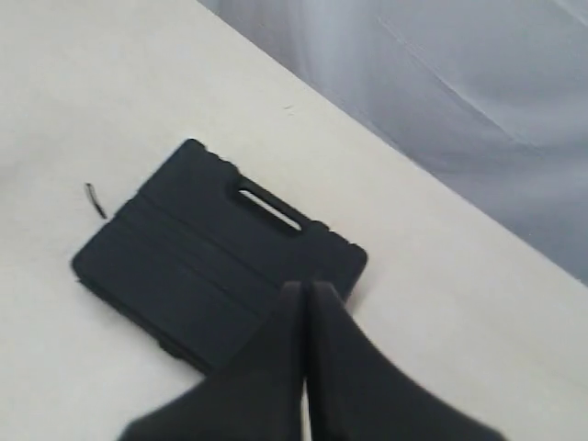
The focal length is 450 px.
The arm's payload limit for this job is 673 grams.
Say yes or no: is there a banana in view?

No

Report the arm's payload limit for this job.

673 grams

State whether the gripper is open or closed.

Closed

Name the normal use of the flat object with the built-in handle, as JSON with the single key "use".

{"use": "storing and carrying tools or equipment"}

How far from the camera would you say the toolbox located at column 216, row 265 is, in cm? Leave out the unit.

50.8

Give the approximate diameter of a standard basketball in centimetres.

About 24 cm

